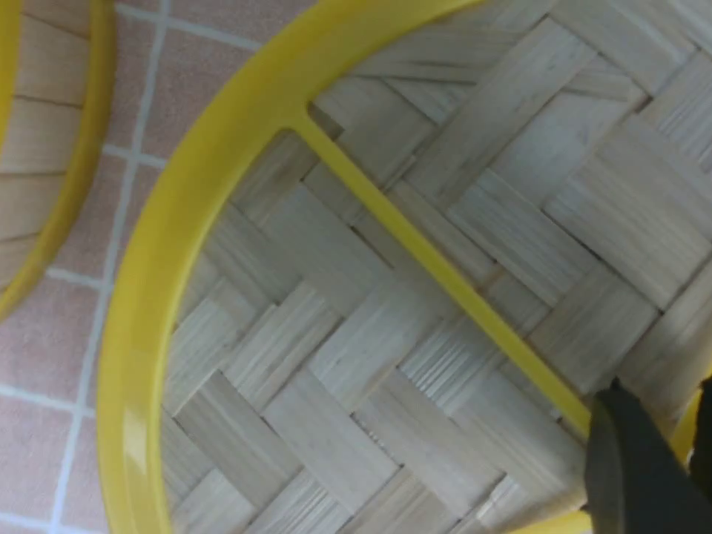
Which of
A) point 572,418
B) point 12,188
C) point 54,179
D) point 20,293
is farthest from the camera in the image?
point 20,293

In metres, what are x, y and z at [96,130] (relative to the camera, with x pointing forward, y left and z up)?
(0.209, 0.077, 0.041)

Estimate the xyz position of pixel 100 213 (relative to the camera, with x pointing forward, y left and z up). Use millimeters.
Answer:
(218, 80, 17)

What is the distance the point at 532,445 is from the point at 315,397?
4.8cm

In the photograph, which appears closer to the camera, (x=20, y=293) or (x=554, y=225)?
(x=554, y=225)

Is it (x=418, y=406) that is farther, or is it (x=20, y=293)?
(x=20, y=293)

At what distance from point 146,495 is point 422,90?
111mm

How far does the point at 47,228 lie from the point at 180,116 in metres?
0.051

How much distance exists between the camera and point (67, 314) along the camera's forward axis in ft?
0.728

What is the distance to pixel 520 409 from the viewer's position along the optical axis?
13.9 cm

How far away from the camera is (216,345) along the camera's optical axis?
155 mm

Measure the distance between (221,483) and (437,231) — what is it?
0.246ft

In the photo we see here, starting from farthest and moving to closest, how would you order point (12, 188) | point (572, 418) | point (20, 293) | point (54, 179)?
point (20, 293), point (54, 179), point (12, 188), point (572, 418)

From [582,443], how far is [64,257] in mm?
167

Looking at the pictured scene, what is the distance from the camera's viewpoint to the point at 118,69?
214 mm

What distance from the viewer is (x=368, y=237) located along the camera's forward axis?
5.80 inches

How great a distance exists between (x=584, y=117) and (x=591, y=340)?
4.7 cm

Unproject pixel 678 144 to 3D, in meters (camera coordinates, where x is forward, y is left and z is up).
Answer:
(0.137, -0.067, 0.025)

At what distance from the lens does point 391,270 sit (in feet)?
0.480

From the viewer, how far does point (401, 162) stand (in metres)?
0.146

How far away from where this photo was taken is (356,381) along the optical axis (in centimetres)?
14.8

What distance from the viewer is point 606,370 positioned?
135 mm

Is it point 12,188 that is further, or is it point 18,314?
point 18,314
